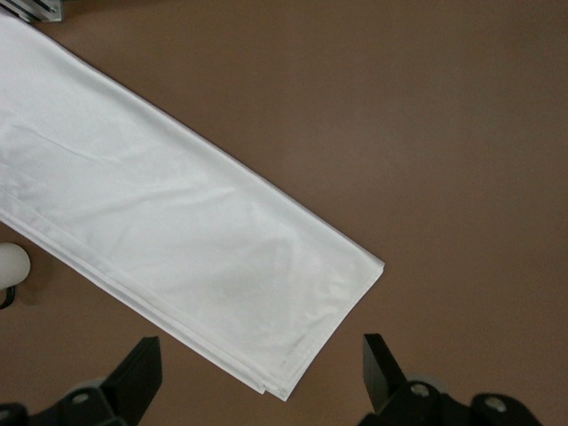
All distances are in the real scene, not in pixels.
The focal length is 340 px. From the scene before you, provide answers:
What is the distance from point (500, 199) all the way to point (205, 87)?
19.25 inches

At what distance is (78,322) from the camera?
1.997ft

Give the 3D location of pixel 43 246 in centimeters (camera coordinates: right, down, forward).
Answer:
(-42.2, 5.5, 59.0)

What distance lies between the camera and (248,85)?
53.3 centimetres

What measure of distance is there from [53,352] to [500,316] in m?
0.773

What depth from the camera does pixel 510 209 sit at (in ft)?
1.709

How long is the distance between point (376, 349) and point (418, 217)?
44.0 cm

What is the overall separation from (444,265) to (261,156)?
0.338 meters

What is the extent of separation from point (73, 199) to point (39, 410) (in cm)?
40.0

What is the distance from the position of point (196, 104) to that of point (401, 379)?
0.523m

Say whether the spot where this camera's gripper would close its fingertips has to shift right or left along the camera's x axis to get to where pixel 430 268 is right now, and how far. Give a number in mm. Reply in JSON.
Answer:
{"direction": "right", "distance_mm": 241}

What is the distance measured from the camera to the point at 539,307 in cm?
54.0

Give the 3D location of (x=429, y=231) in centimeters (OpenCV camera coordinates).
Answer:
(22.4, 2.6, 53.6)

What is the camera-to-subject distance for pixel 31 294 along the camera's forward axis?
607 millimetres

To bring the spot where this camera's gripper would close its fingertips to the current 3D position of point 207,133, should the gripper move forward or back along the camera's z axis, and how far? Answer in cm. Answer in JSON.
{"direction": "forward", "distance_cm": 39.1}

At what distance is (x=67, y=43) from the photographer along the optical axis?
0.561m

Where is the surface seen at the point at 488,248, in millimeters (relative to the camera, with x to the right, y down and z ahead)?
(316, 54, 532)

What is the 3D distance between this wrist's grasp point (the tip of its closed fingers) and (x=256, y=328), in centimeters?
43.9

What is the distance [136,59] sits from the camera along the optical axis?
0.551m

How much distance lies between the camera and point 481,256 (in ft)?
1.753

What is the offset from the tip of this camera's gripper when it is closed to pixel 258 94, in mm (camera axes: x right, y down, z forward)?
(-32, -246, 369)

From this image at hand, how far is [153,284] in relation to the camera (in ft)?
1.900
